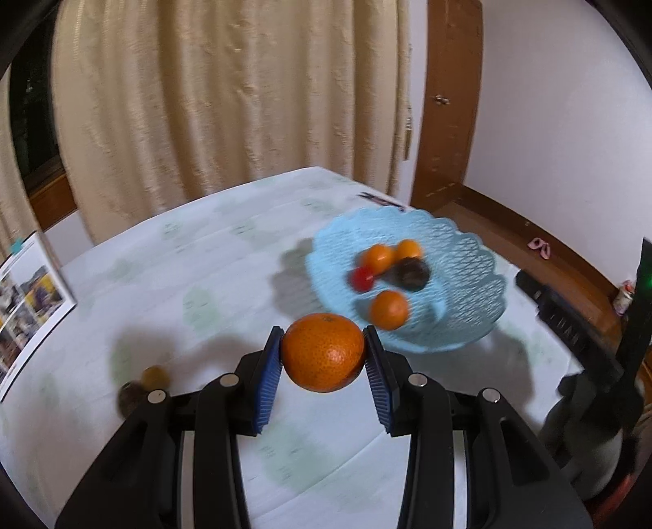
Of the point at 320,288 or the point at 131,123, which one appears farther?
the point at 131,123

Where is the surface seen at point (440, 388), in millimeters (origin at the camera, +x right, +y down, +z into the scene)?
(37, 38, 67)

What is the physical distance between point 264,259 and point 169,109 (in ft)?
1.76

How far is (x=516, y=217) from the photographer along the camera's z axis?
5.930 ft

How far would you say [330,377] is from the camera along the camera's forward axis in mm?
92

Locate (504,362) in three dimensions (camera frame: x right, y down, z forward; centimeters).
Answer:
(19.2, 9.9, 20.0)

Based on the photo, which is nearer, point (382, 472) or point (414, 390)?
point (414, 390)

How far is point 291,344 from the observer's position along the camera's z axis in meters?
0.10

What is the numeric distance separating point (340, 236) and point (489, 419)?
0.26 meters

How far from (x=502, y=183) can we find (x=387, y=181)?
1.66m

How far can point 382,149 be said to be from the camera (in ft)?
2.98

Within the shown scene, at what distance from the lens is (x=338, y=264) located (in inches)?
11.33

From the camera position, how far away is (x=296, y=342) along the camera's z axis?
9.8 centimetres

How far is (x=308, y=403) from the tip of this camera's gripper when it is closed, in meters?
0.10

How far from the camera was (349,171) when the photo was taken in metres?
0.91

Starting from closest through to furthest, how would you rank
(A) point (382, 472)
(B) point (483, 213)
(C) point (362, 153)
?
(A) point (382, 472), (C) point (362, 153), (B) point (483, 213)

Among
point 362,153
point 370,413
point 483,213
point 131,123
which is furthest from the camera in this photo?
point 483,213

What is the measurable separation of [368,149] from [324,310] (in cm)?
82.4

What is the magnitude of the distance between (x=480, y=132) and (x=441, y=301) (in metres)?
2.38

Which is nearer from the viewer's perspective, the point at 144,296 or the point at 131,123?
the point at 144,296

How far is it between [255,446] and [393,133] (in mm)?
1062

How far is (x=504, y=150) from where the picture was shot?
1.63 metres

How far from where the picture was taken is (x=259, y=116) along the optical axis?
0.56 metres

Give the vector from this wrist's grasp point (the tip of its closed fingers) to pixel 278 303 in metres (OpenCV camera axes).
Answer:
(-0.048, 0.004, 0.142)

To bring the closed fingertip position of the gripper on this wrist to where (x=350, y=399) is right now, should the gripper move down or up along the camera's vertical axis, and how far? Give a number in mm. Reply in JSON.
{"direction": "down", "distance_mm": 77}

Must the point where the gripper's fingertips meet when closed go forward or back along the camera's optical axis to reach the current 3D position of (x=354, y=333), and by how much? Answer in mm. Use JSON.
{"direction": "back", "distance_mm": 27}

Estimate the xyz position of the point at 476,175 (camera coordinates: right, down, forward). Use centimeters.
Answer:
(149.8, -90.6, 198.8)
